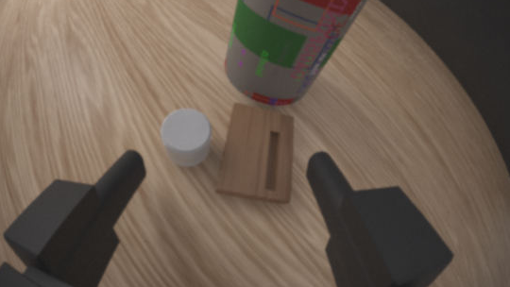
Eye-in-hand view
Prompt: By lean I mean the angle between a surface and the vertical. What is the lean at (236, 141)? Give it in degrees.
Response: about 90 deg

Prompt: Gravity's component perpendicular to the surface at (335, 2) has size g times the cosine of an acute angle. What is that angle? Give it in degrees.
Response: about 90 deg

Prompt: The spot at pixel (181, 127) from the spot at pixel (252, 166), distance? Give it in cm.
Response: about 4.7 cm

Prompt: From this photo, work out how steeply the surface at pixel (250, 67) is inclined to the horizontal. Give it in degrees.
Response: about 90 deg

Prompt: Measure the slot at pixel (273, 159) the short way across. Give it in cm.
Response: about 0.7 cm

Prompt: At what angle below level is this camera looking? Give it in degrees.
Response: about 61 deg

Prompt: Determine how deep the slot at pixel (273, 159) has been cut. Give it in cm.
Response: about 0.5 cm

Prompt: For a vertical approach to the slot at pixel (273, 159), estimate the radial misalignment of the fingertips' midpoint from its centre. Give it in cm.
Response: about 3.5 cm

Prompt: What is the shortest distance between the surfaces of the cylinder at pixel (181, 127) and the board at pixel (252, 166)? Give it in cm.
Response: about 0.9 cm

